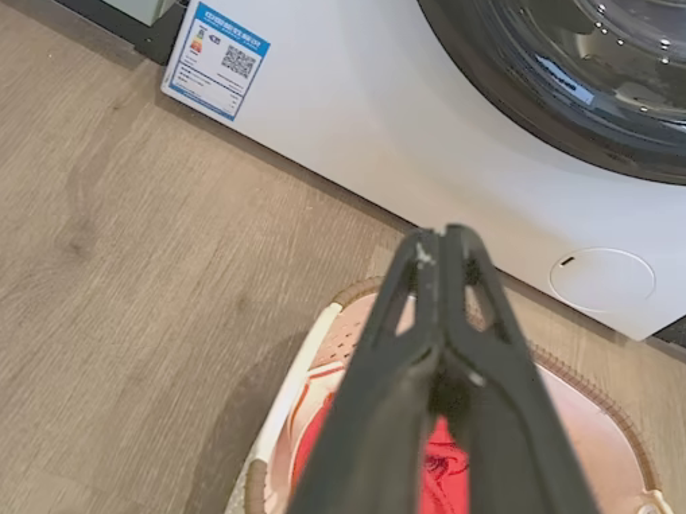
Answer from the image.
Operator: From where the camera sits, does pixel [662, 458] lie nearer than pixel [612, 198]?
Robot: Nope
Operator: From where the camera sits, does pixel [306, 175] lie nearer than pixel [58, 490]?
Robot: Nope
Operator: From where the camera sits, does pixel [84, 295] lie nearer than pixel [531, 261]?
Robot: Yep
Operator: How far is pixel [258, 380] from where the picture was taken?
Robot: 0.584 m
